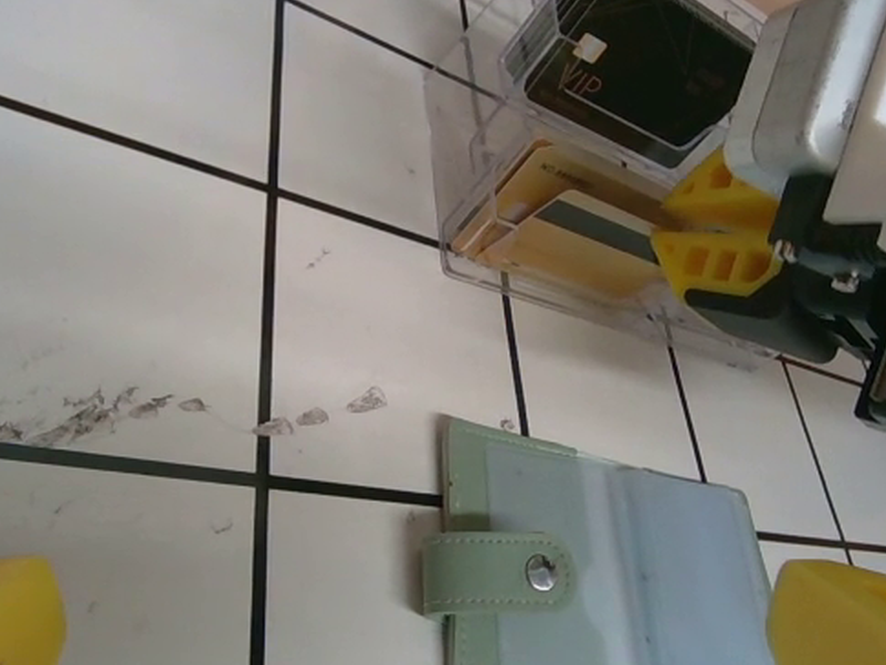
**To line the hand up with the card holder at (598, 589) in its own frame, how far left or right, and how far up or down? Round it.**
6 centimeters to the right and 11 centimeters down

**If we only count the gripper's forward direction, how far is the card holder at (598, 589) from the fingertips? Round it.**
11 centimeters

